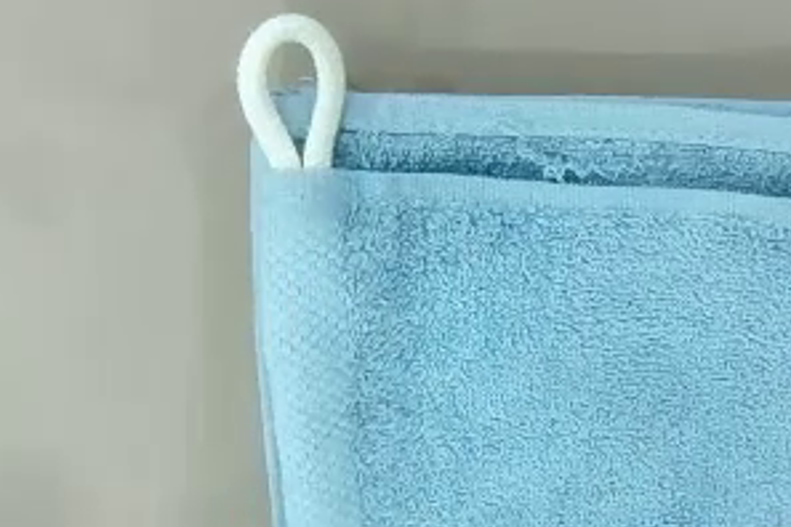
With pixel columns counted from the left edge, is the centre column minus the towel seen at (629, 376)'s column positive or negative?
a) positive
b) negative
b) negative
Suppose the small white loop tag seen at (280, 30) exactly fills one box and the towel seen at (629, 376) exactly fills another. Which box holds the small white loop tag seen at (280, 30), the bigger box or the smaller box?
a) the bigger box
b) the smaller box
b) the smaller box
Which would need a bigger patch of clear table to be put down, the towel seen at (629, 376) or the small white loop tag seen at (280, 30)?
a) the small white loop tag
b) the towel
b) the towel
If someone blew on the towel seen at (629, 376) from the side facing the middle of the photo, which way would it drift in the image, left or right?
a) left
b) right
b) right
